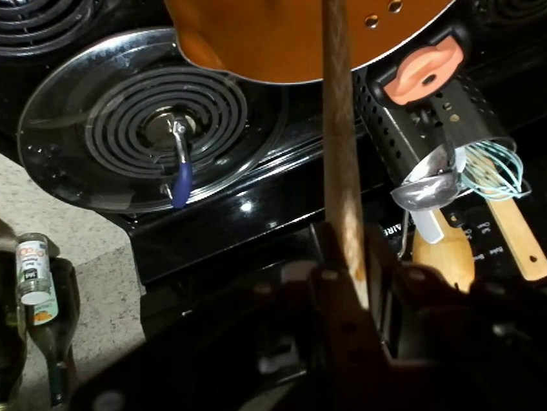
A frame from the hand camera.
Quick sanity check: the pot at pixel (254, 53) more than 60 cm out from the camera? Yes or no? No.
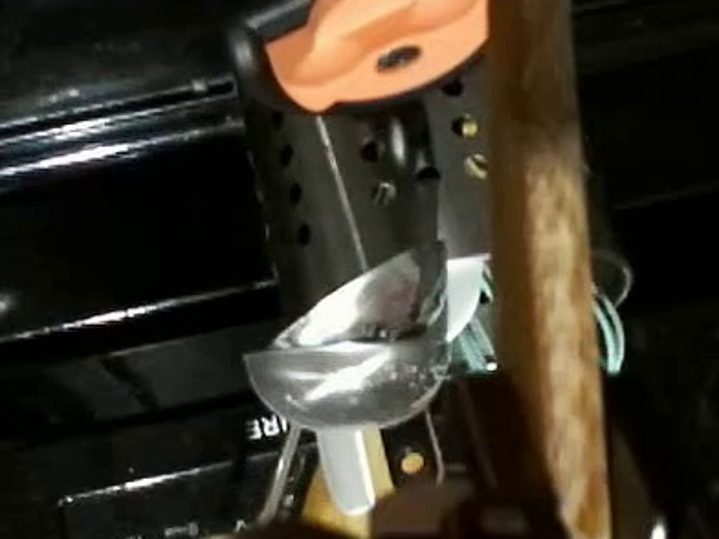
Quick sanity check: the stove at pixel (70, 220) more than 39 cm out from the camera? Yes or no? Yes.
